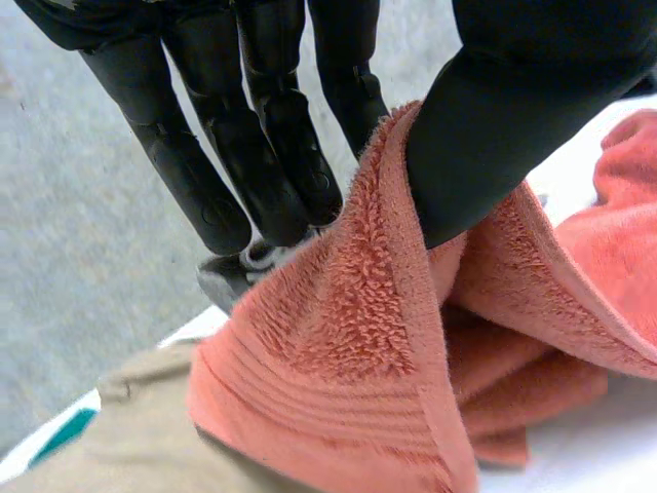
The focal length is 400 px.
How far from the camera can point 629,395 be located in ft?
0.68

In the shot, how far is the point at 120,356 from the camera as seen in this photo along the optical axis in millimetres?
588

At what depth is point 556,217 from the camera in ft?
1.20

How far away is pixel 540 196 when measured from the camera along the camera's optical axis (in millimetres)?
409

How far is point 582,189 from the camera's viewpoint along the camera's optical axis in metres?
0.38

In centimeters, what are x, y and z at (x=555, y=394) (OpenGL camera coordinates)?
(11.7, -7.5, -20.7)

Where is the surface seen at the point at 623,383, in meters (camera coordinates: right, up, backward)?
(0.157, -0.072, -0.214)

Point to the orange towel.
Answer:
(339, 339)

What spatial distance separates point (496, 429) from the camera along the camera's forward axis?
212mm

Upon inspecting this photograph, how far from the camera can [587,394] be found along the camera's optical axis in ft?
0.68

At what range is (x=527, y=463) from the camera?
7.99 inches
